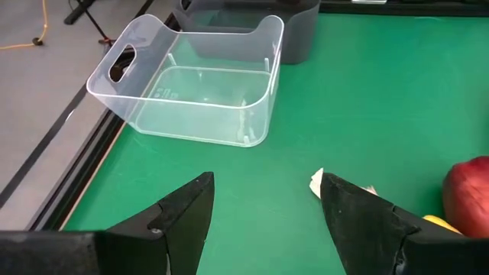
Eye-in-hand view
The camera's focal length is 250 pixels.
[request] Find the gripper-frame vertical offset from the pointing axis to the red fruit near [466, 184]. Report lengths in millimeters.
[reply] 43 mm down
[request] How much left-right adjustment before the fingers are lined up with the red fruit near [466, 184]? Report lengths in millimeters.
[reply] 162 mm to the right
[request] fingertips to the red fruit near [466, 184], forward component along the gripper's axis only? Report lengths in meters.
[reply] 0.07 m
